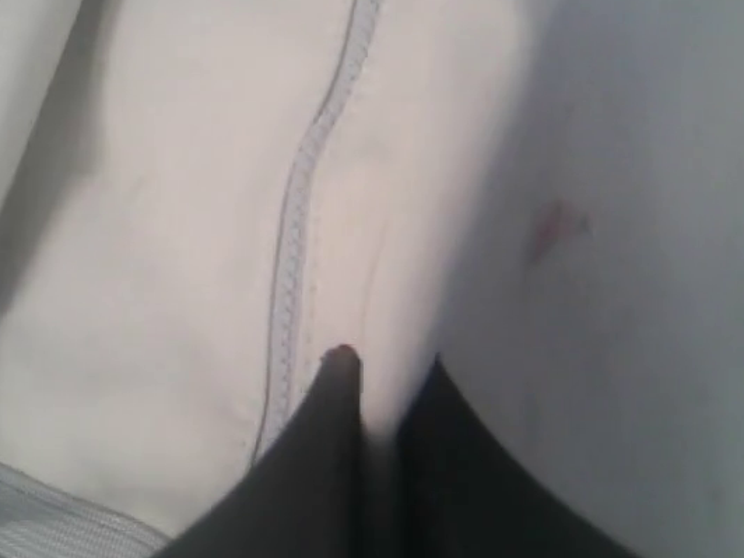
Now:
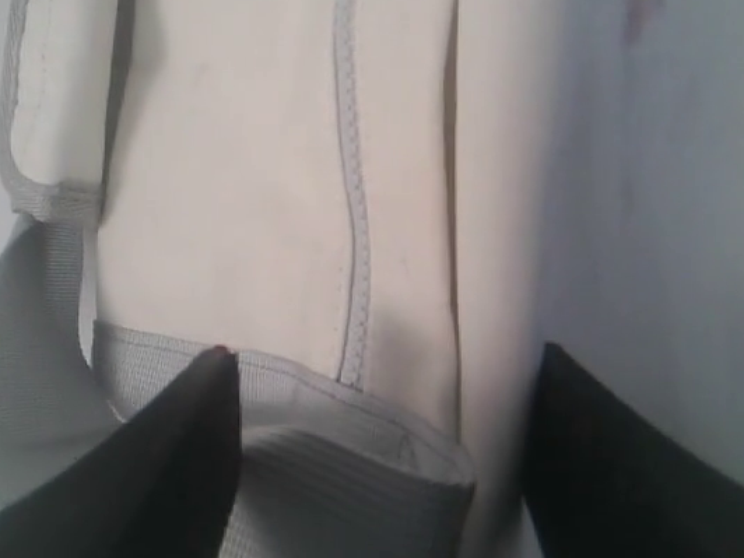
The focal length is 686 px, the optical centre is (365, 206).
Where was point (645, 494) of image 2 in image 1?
on the gripper
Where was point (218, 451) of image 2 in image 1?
on the gripper
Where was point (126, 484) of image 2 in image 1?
on the gripper
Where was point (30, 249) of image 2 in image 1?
out of view
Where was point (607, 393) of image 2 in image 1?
on the gripper
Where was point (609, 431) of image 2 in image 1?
on the gripper
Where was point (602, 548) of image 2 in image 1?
on the gripper
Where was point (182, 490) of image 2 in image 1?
on the gripper
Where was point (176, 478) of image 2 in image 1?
on the gripper
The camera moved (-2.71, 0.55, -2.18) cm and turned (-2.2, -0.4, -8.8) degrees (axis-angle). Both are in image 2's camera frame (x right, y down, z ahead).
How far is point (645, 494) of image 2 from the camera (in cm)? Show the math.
Same point in image 1: it moves with the camera, so can't triangulate
Estimated depth ~ 7.4 cm
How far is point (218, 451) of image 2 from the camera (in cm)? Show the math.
Same point in image 1: it moves with the camera, so can't triangulate
Estimated depth ~ 10.1 cm
